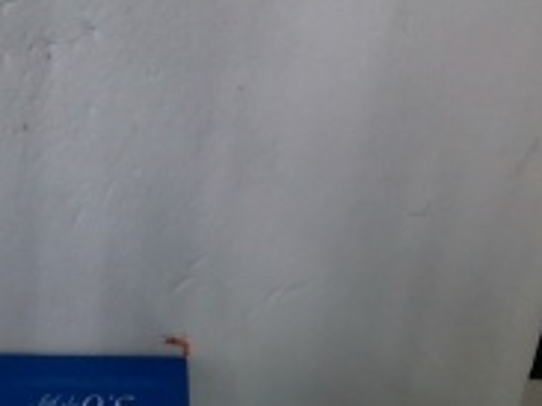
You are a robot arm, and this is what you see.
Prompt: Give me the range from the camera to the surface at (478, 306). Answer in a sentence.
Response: From where the picture was taken, the surface at (478, 306) is about 10 inches away.

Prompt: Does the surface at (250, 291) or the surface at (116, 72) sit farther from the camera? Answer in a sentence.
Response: From the camera's viewpoint, the farther of the surface at (250, 291) and the surface at (116, 72) is the surface at (250, 291).

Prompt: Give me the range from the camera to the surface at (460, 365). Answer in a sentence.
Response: The estimated depth of the surface at (460, 365) from the camera is 11 inches.

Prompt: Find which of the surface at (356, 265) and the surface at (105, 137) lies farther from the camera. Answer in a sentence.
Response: Between the surface at (105, 137) and the surface at (356, 265), the one that lies farther from the camera is the surface at (356, 265).

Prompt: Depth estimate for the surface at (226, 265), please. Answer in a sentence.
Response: The camera is separated from the surface at (226, 265) by 9 inches.

